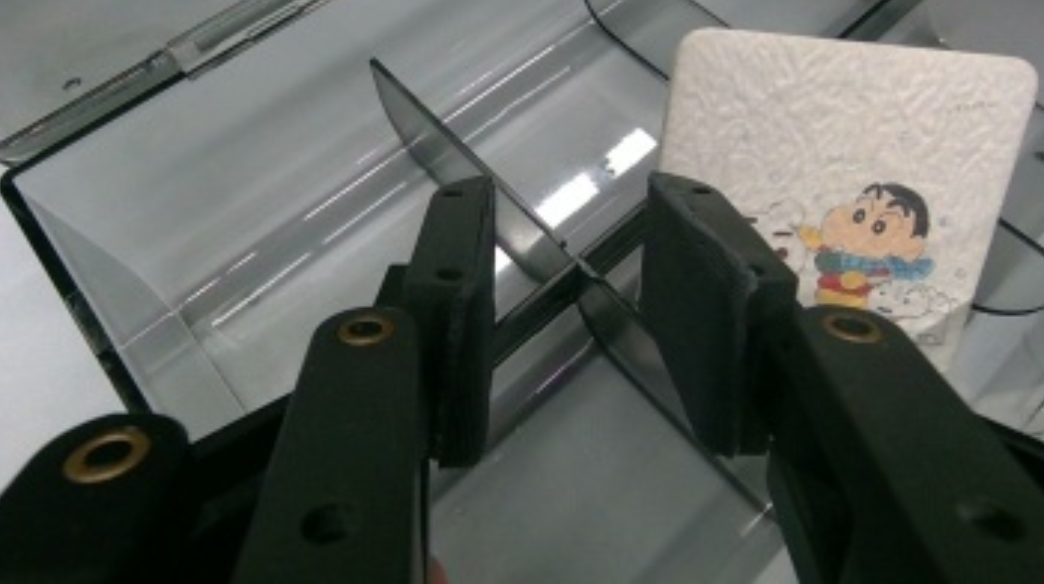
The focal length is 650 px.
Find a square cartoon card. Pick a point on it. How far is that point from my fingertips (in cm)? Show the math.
Where the fingertips would meet: pixel (580, 269), depth ≈ 11.4 cm
Square cartoon card: pixel (851, 138), depth ≈ 10.3 cm
Ahead = object depth - fingertip depth = 10.3 - 11.4 = -1.1 cm
Right of the fingertips ≈ 4.3 cm
Down from the fingertips ≈ -2.2 cm
Total distance = sqrt(ahead^2 + right^2 + down^2) = sqrt((-1.1)^2 + 4.3^2 + (-2.2)^2) = 5.0 cm
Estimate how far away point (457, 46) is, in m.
0.164
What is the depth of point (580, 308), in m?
0.125
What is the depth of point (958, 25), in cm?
16.8
